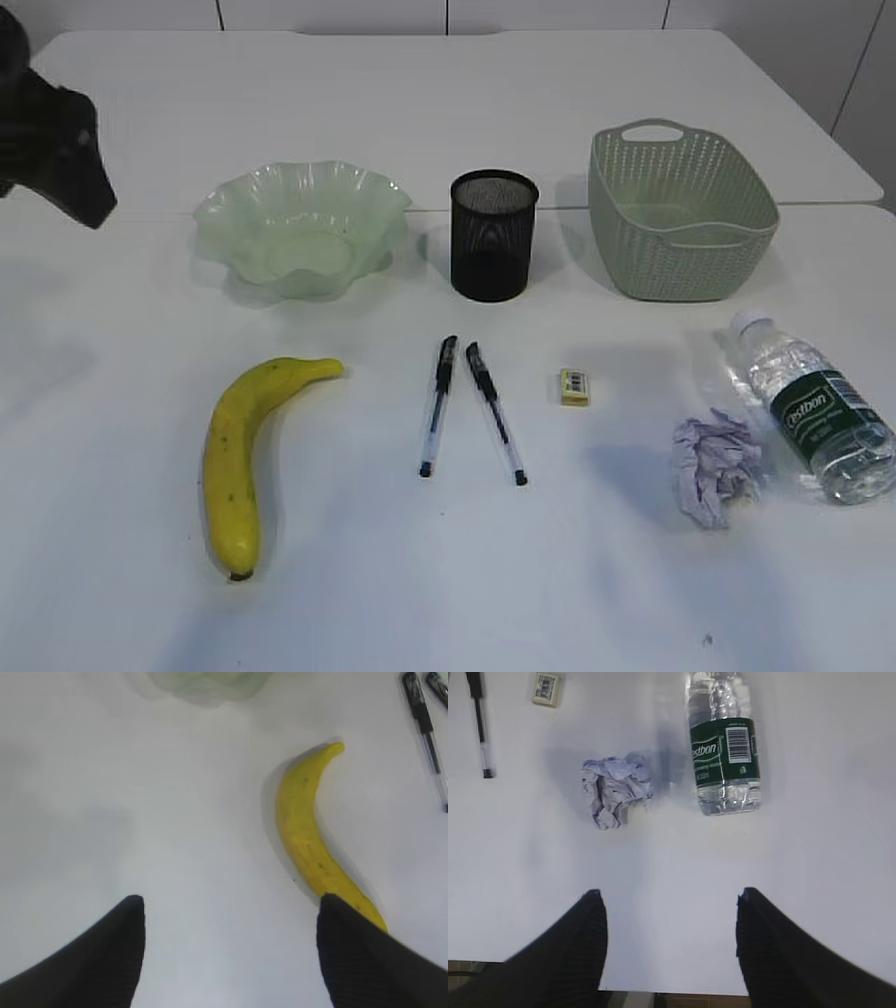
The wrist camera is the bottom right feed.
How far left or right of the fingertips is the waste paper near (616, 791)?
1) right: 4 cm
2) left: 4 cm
2)
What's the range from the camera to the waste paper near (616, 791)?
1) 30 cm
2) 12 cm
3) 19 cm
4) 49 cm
1)
